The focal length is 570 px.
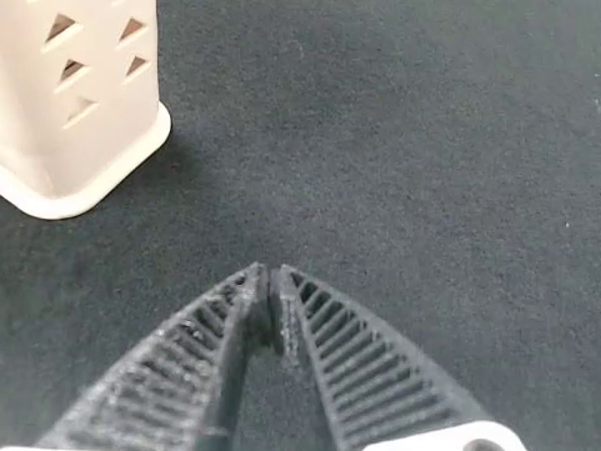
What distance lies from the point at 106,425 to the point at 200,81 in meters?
0.188

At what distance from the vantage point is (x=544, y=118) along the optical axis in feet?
0.880

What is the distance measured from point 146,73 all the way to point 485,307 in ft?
0.488

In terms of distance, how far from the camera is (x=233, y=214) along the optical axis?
0.217m

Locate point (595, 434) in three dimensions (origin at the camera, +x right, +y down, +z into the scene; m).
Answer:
(0.097, 0.069, 0.191)

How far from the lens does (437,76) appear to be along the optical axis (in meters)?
0.274

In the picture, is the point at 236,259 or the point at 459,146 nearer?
the point at 236,259

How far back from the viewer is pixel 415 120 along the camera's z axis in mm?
256

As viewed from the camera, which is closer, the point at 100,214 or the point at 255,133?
the point at 100,214

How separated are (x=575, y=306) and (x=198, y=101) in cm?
17.3

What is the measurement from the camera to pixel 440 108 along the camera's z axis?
0.263 meters

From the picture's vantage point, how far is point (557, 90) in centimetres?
28.0

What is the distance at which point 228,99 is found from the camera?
0.248 m

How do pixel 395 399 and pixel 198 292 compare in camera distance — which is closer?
pixel 395 399

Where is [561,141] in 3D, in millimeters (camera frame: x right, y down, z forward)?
(122, -39, 261)

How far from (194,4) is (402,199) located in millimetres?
146

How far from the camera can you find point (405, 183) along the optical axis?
23.6 centimetres

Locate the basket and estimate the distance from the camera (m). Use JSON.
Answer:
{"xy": [34, 49], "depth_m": 0.147}
